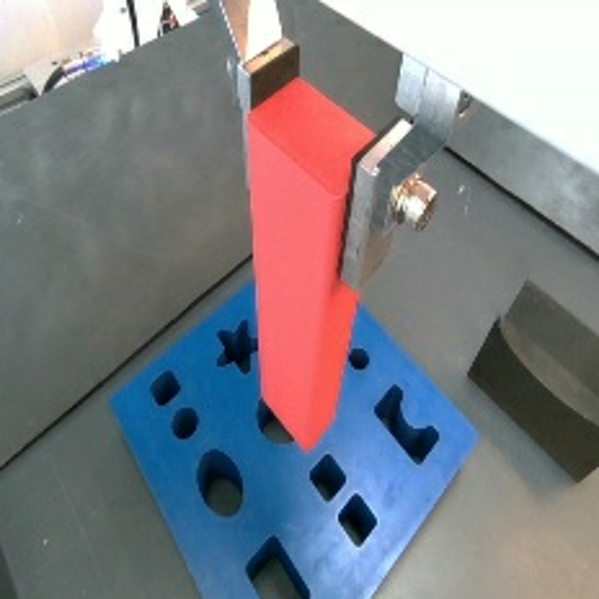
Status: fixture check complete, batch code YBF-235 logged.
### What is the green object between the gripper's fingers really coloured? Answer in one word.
Red

### From the camera, how far is point (215, 468)?
I'd say 35.4 cm.

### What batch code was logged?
The batch code logged was YBF-235.

### How far is the blue board located at (197, 494) from me, looking through this camera?
That's 31.5 cm.

### Distance, point (215, 468) to point (404, 194)?
Approximately 29.0 cm.

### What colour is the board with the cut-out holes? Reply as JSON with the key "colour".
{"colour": "blue"}

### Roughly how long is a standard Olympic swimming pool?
50 metres

### I need the actual distance from the blue board located at (197, 494) to point (50, 486), not the on-screen one.
roughly 15.6 cm

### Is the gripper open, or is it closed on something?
The gripper is closed on an object held between its fingers.

